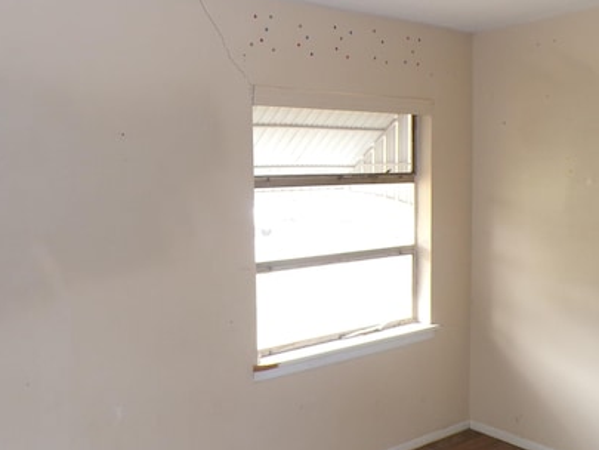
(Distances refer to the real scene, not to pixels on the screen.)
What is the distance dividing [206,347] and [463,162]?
206 centimetres

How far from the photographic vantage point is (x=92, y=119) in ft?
7.78

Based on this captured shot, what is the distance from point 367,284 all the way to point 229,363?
3.55 feet

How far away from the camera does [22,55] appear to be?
220 cm

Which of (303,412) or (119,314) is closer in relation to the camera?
(119,314)

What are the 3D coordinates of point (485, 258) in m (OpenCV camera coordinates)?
(1.17, 0.21, 3.90)

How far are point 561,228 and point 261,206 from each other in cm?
174

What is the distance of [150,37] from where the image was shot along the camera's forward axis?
2.51 metres

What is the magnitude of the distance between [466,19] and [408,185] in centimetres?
99

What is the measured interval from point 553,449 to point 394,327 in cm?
115

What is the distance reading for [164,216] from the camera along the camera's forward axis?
260 centimetres

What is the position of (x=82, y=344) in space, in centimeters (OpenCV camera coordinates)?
(-90, 49, 240)

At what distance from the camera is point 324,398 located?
10.6 ft

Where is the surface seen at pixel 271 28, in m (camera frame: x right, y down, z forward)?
(-0.14, -0.95, 2.89)

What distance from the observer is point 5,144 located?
85.8 inches

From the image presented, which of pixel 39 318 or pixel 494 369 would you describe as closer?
pixel 39 318

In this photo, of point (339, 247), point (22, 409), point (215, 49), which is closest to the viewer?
point (22, 409)

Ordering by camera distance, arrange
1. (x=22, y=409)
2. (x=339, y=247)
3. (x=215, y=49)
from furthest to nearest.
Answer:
(x=339, y=247) → (x=215, y=49) → (x=22, y=409)

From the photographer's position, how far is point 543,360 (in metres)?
3.67

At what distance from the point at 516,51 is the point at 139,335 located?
2.71 meters

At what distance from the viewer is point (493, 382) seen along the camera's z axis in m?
3.93

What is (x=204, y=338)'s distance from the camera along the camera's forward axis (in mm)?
2758

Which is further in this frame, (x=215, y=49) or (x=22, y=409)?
(x=215, y=49)
